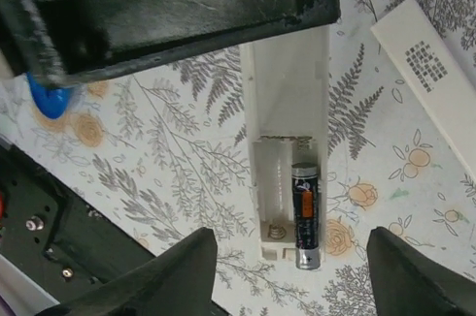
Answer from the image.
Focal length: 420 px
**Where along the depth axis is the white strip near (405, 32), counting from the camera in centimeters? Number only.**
23.9

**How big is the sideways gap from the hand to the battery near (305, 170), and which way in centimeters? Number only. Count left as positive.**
-0.5

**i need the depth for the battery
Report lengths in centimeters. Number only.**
15.6

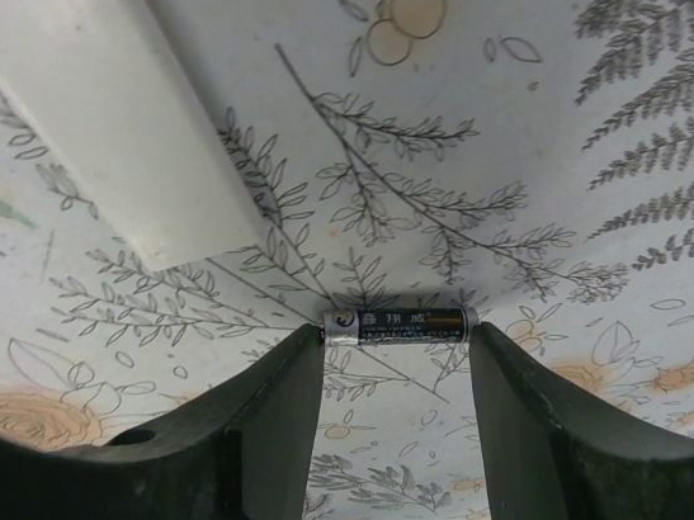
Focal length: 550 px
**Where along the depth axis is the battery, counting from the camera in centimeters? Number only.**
15.3

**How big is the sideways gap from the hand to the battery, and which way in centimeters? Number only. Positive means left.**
-0.8

